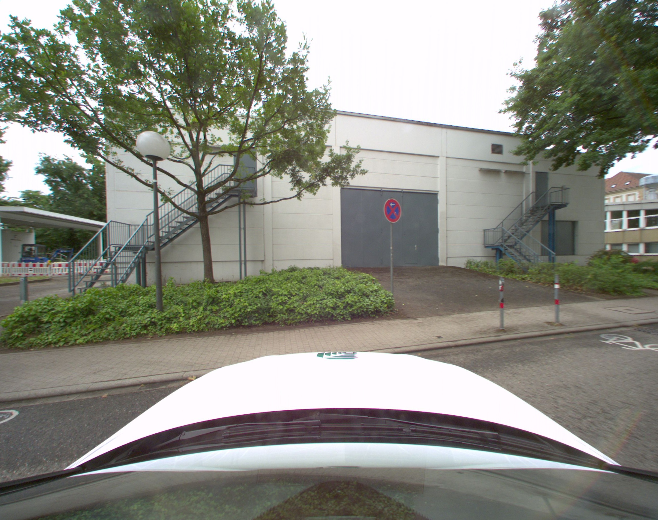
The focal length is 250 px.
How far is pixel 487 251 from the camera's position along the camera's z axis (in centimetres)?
1498

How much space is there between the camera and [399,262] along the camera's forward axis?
44.8ft

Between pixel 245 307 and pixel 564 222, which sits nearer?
pixel 245 307

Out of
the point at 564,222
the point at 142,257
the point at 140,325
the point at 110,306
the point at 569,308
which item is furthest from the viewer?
the point at 564,222

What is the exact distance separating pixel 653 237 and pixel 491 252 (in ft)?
72.6

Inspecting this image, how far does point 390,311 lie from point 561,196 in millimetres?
17507

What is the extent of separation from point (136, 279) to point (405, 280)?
1074 centimetres

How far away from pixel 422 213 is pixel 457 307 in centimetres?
865

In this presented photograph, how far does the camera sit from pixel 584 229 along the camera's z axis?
54.2 feet

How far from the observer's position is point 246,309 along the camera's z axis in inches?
198

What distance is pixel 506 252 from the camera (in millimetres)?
15276

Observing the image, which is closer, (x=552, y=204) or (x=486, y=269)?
(x=486, y=269)

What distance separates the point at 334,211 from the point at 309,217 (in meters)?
1.36

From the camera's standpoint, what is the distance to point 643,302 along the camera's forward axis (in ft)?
22.1

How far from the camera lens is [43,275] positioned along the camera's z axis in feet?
57.8

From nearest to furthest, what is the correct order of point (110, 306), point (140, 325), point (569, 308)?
point (140, 325) < point (110, 306) < point (569, 308)

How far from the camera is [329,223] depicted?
12631 millimetres

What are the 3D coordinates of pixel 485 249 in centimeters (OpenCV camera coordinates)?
(921, -55, 1493)

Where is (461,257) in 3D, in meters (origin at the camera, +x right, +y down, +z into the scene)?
(7.59, -0.08, 14.58)

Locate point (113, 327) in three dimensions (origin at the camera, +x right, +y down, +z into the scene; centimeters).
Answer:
(-416, 128, 465)

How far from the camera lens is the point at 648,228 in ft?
77.0

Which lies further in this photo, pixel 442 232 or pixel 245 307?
pixel 442 232

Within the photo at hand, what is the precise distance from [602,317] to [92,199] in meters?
41.7
